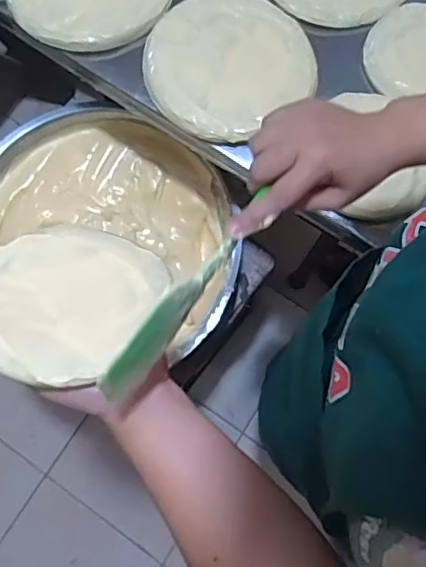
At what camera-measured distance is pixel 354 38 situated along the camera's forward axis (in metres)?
0.696

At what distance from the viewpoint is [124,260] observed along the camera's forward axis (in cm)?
46.6

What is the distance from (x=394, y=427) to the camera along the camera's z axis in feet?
1.011

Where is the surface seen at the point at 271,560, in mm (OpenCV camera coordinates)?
(35, 163, 379)

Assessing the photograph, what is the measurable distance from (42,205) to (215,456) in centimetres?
53.9

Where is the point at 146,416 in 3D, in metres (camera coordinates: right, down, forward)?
(-0.045, 0.087, 0.415)

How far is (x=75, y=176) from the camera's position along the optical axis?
2.778 feet

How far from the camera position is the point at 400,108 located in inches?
16.22

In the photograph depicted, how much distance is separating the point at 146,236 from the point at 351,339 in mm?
529

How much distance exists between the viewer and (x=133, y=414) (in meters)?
0.414

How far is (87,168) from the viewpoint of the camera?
0.847 meters

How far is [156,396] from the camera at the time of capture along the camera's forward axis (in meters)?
0.422

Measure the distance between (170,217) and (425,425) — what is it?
0.615m

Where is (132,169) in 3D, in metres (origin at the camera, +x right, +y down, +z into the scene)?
(-0.118, -0.171, 0.849)

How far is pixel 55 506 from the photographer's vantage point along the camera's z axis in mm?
1308
